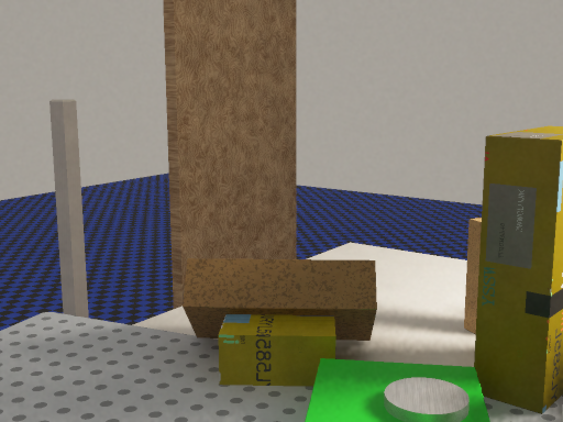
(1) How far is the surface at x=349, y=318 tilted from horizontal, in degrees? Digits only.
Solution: 39
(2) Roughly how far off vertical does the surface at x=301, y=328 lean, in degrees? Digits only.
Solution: 90
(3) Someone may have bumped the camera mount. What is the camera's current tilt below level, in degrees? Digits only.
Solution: 11
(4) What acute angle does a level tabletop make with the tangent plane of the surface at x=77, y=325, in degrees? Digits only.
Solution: 0
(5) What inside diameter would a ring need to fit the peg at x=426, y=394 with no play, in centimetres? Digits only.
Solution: 5
